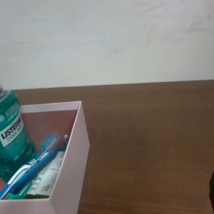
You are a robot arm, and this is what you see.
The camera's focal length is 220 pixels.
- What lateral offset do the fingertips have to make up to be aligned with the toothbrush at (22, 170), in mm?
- I'd say 112 millimetres left.
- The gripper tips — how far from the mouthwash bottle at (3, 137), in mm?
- My estimate: 248 millimetres.
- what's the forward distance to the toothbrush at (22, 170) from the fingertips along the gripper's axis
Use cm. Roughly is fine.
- 19 centimetres ahead.
